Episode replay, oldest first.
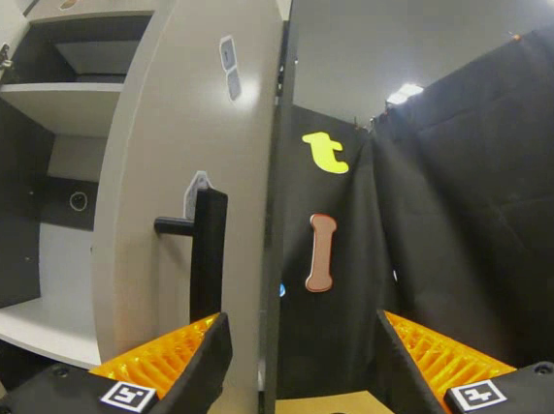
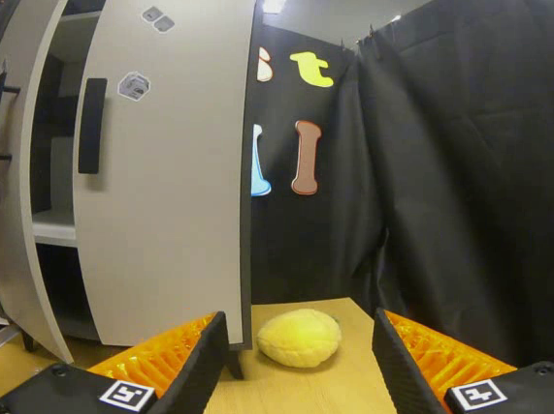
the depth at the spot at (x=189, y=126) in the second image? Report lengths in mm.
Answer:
421 millimeters
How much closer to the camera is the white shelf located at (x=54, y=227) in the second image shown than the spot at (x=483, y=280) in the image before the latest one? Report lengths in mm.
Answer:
276 millimeters
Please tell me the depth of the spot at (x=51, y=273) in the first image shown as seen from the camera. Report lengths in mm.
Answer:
567 millimeters
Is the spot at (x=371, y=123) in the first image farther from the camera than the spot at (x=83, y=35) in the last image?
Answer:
Yep
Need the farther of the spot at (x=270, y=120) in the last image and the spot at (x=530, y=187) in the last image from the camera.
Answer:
The spot at (x=270, y=120) in the last image
